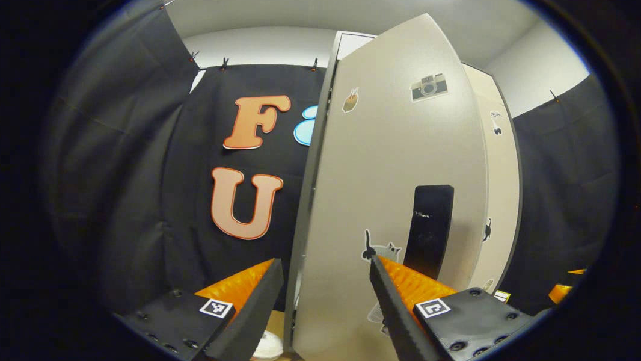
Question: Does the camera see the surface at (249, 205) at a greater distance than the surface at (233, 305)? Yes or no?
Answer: Yes.

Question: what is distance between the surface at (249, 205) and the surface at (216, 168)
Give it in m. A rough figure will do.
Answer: 0.23

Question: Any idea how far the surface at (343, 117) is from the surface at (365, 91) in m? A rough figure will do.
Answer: 0.06

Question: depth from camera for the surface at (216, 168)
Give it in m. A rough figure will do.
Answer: 0.73

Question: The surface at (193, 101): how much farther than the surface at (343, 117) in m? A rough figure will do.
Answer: 0.43

